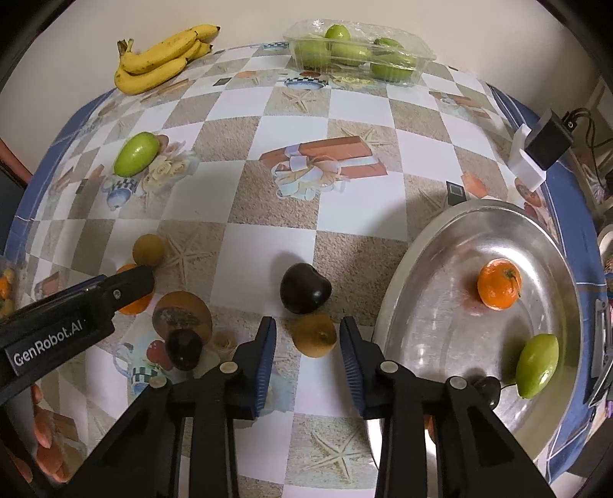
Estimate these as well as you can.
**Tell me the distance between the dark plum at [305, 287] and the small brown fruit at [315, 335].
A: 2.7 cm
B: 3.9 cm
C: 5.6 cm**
A

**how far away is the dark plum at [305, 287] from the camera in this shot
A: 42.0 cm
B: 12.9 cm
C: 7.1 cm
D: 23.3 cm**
B

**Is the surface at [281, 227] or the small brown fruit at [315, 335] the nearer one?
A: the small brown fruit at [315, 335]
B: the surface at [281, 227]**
A

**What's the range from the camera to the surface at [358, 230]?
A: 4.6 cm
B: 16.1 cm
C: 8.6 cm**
B

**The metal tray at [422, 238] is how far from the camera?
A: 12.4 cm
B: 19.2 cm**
A

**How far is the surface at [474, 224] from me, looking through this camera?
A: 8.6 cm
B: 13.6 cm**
B

